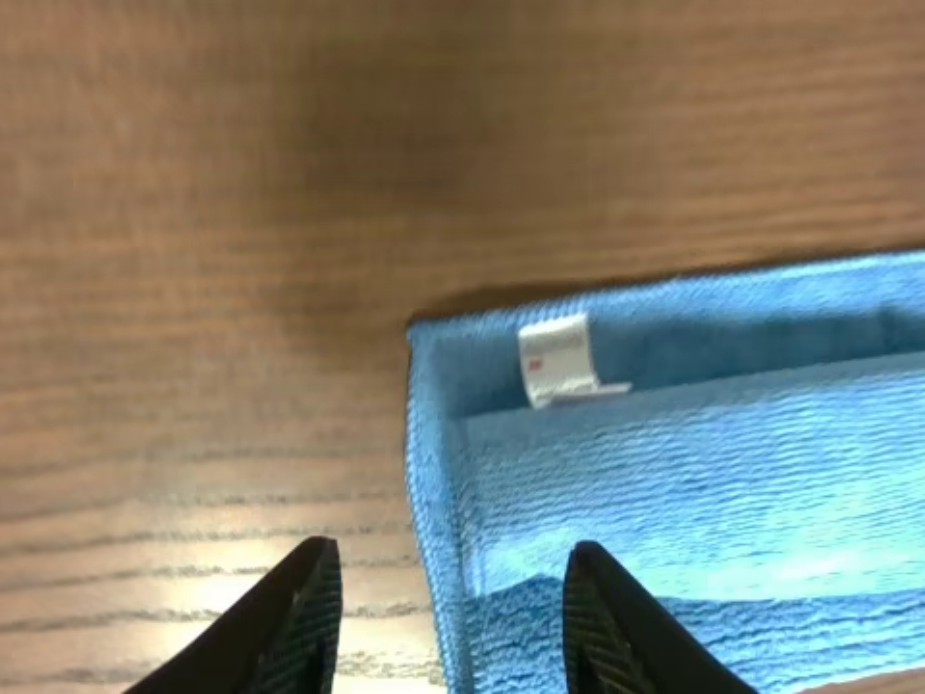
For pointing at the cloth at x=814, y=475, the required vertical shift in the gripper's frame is down.
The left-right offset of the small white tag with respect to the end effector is 3 cm right.
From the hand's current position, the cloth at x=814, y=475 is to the right.
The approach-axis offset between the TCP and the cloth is 6 cm.
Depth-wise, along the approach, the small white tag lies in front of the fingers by 9 cm.
